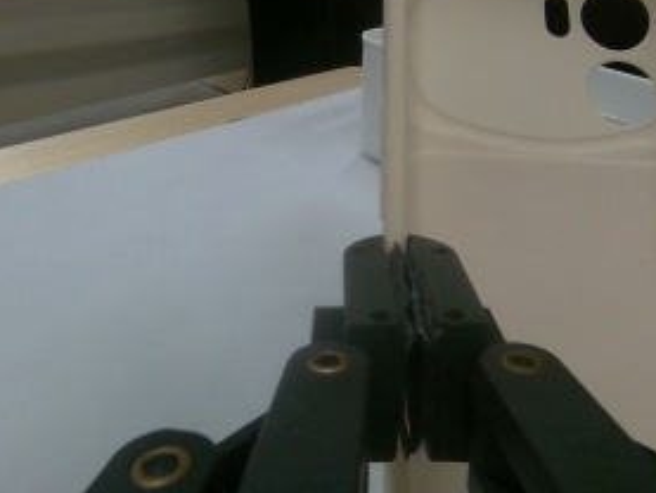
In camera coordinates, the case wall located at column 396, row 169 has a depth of 3.9 in.
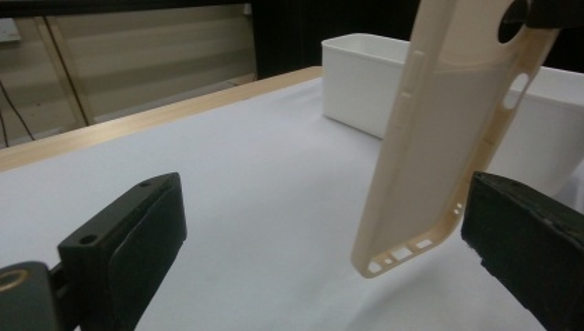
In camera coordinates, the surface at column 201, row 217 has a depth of 9.6 in.
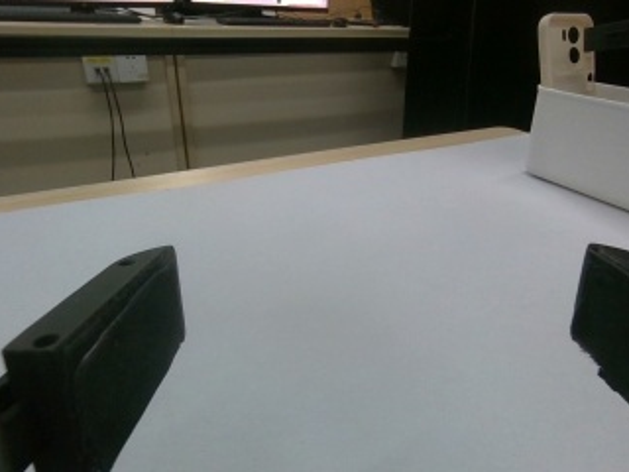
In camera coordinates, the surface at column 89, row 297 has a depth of 2.8 in.
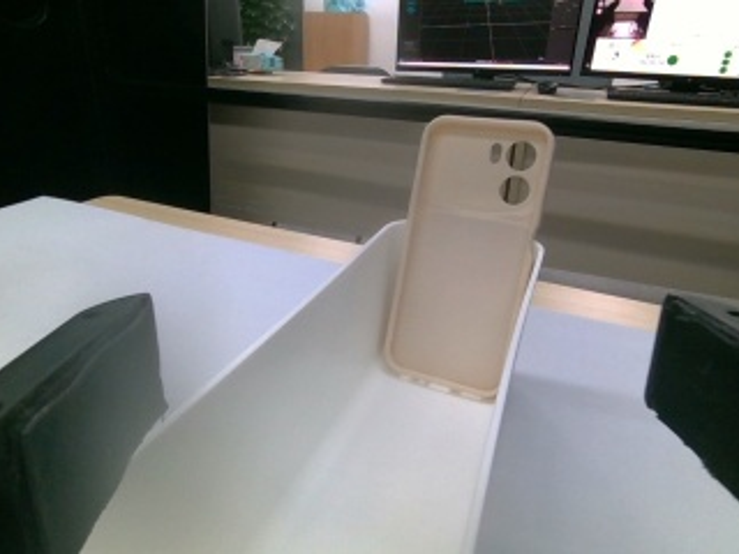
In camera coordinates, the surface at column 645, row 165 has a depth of 52.6 in.
